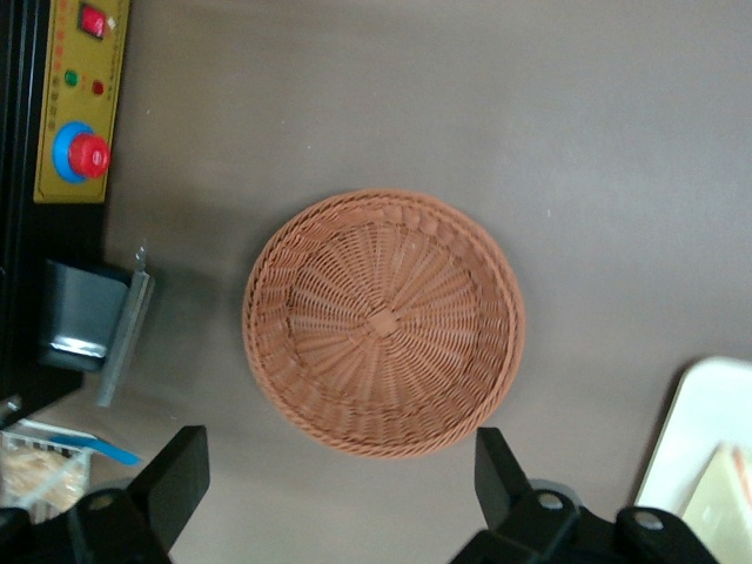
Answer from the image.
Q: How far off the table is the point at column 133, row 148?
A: 0.0 inches
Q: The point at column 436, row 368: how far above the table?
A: 0.6 inches
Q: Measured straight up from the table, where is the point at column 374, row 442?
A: 1.8 inches
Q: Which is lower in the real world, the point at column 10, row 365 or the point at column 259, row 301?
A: the point at column 259, row 301
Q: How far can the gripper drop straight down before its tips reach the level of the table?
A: 14.2 inches
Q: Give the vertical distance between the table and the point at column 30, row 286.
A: 4.5 inches
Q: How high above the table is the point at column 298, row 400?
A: 1.7 inches
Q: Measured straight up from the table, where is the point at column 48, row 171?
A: 4.4 inches
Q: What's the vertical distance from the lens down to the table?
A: 19.9 inches
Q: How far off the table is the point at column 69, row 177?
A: 3.5 inches
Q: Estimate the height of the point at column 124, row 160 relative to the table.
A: 0.0 inches
